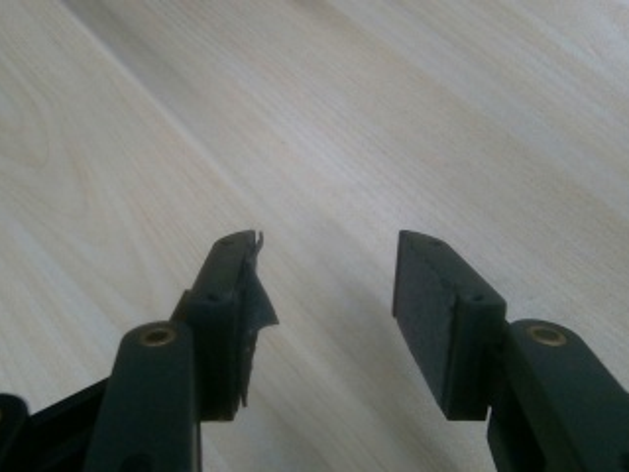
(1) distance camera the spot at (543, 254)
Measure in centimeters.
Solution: Around 14.0cm
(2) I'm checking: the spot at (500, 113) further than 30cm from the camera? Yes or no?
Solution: No
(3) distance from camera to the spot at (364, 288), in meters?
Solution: Around 0.141m
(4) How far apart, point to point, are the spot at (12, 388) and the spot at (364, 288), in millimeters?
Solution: Around 124mm
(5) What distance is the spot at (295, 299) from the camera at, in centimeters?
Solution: Around 14.1cm
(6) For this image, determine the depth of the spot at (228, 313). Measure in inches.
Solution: Around 2.8in
